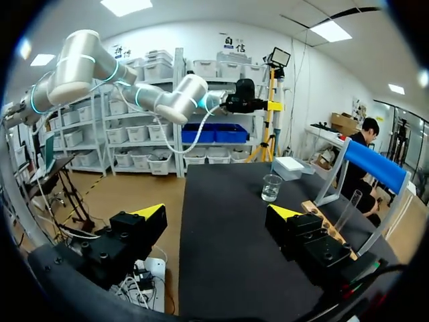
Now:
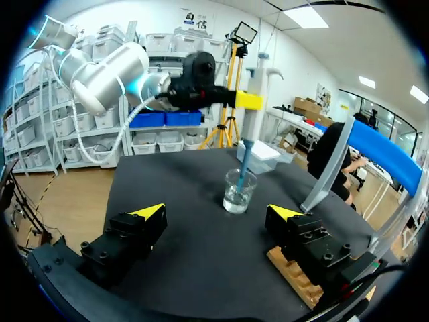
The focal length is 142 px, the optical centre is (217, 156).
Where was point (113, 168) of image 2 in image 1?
[164, 176]
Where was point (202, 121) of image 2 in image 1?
[247, 139]
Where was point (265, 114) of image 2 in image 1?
[304, 131]
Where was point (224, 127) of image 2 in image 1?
[266, 144]
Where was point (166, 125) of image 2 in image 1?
[216, 141]
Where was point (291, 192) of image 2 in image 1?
[309, 194]
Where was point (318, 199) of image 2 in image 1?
[326, 202]
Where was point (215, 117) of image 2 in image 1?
[259, 135]
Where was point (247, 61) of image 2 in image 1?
[284, 82]
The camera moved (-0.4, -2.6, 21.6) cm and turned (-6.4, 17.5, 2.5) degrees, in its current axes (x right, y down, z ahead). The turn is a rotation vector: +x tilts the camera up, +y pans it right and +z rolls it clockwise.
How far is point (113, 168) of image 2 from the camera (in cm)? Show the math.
Match in image 1: (164, 176)
Lens distortion: too large to triangulate
Depth by eye: about 147.3 cm
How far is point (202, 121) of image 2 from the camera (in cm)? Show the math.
Match in image 1: (247, 139)
Lens distortion: small
With the camera's turn undone = (247, 139) rotated by (6.4, -17.5, -2.5) degrees = (202, 123)
Shift in y = 123 - 121 = 2 px, too small to triangulate
Depth by eye: about 176.2 cm
